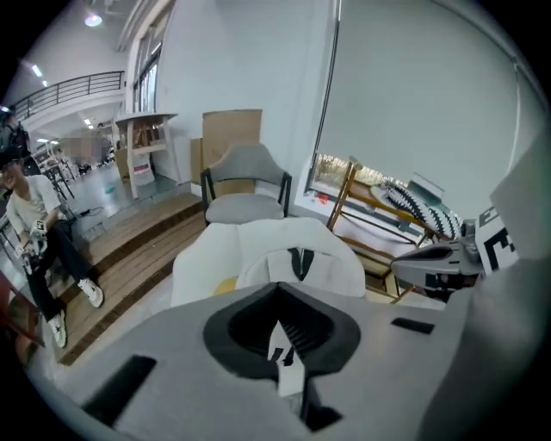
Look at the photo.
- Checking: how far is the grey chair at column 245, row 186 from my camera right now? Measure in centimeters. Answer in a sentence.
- The range from the camera to the grey chair at column 245, row 186 is 109.1cm.
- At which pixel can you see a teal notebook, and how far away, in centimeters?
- I don't see a teal notebook.
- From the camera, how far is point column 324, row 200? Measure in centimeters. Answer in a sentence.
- In camera coordinates, point column 324, row 200 has a depth of 105.6cm.
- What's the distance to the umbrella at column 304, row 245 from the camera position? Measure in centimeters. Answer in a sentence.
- I can't see the umbrella here.
